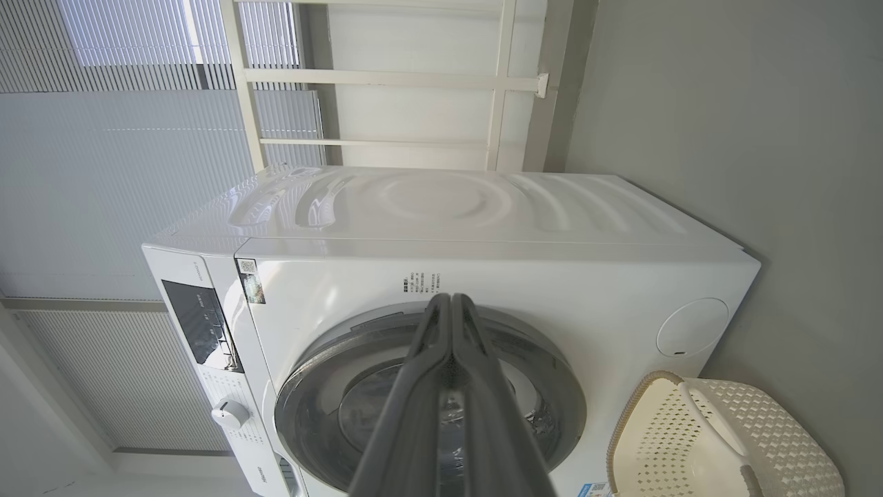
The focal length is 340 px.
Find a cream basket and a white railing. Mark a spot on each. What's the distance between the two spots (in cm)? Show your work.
Cream basket: pixel (697, 451), depth: about 52.5 cm
White railing: pixel (246, 74), depth: about 89.2 cm
Gap across the image: about 122.7 cm
Depth gap = 89.2 - 52.5 = 36.7 cm
Total distance = sqrt(gap across the image^2 + depth gap^2) = sqrt(122.7^2 + 36.7^2) = 128.1 cm
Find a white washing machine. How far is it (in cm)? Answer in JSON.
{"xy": [301, 268], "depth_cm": 39.5}
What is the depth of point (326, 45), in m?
1.027
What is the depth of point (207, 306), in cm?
42.3
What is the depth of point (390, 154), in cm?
116.8
